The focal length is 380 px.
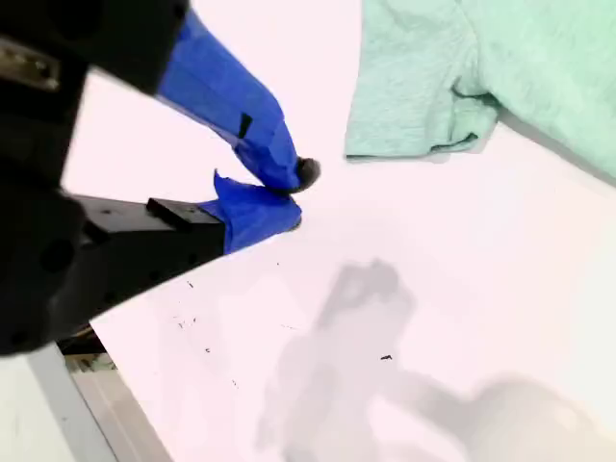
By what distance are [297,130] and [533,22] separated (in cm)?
10.2

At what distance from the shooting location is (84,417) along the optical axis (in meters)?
0.290

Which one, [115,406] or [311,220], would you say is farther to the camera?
[115,406]

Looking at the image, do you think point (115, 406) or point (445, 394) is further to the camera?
point (115, 406)

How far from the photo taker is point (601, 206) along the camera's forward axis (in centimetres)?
12.2

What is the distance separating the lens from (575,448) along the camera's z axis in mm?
125

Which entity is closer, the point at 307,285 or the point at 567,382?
the point at 567,382

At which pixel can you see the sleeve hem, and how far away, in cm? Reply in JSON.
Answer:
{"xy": [413, 115], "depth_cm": 15.3}

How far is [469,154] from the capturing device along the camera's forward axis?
0.473ft

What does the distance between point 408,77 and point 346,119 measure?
0.032 metres

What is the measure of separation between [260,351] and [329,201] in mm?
85

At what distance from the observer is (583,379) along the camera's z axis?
124mm

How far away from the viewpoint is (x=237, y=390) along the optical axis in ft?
0.662

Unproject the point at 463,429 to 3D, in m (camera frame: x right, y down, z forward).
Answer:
(0.058, 0.074, 0.143)

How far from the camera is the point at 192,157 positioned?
0.223m

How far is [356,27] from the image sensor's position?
0.549 feet

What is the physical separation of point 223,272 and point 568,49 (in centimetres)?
17.9

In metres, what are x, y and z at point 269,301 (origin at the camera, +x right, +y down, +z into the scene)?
(-0.021, 0.033, 0.194)
